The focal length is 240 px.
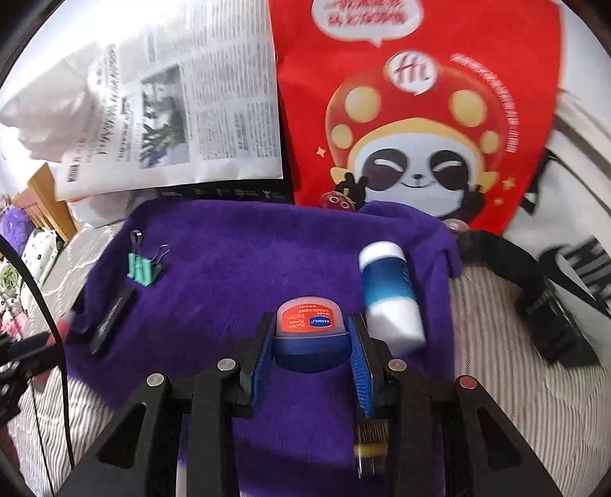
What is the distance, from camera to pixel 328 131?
6.87 inches

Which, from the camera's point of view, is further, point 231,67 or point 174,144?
point 174,144

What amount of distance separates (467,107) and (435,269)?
126 millimetres

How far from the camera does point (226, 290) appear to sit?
0.194m

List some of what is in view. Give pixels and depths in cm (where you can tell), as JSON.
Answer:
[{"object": "white Nike bag", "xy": [580, 243]}, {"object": "orange lid", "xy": [310, 325], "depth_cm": 10.6}, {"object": "towel", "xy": [237, 266], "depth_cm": 21.0}]

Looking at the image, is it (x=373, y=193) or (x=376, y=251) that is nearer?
(x=376, y=251)

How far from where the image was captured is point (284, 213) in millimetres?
210

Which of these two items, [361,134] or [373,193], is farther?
[373,193]

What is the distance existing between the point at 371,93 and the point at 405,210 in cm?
9.7

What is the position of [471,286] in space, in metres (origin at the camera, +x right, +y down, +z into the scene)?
(0.152, 0.033, 0.181)

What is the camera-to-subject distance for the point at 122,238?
0.718 ft

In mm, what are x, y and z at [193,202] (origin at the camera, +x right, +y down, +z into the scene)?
(-119, -50, 234)

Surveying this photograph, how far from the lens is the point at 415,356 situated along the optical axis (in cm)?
14.0

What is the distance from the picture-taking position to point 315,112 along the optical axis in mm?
166

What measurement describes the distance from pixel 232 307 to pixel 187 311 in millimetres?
43

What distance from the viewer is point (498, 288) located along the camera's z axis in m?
0.173

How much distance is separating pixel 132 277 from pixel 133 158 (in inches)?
4.94

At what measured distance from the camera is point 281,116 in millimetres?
174
